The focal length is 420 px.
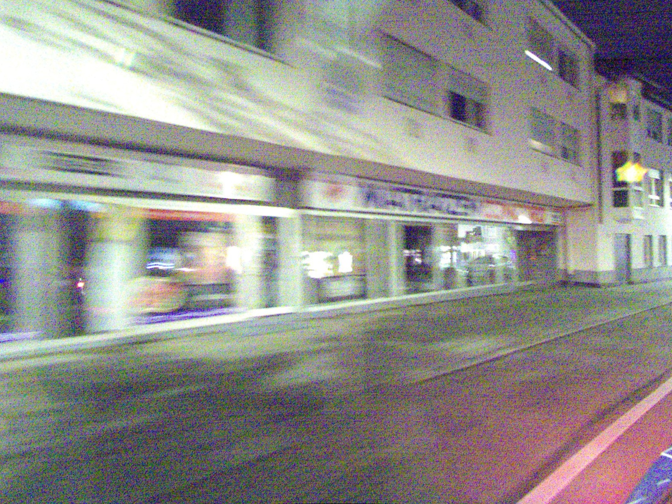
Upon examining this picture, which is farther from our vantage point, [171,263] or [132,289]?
[171,263]

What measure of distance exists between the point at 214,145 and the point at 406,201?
5583 mm

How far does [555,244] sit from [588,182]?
2.86 m

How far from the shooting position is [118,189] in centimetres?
656

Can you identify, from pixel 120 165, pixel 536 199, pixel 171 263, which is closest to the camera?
pixel 120 165

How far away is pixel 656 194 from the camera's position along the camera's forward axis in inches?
811

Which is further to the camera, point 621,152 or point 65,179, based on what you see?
point 621,152

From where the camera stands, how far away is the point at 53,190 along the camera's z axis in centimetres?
600

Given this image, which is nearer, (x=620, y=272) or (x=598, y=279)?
(x=598, y=279)

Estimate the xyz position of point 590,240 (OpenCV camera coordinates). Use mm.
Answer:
(10505, -447, 17117)

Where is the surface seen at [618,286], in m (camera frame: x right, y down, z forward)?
(11.28, 1.34, 16.59)

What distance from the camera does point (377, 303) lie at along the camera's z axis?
1035 cm

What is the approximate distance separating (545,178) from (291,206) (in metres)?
9.32

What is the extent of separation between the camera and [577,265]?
1752 cm

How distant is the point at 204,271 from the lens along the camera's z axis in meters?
7.48

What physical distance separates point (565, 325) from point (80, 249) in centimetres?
889

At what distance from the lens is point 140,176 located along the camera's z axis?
21.9ft

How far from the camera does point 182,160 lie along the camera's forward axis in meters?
7.13

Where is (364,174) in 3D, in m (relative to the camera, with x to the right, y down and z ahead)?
(0.67, -1.78, 9.85)

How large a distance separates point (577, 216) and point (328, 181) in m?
13.3

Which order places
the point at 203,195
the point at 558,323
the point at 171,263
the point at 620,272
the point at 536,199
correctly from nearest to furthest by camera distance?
the point at 203,195 < the point at 558,323 < the point at 171,263 < the point at 536,199 < the point at 620,272

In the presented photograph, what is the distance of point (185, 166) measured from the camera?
717 centimetres

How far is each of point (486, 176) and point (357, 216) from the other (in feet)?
12.4
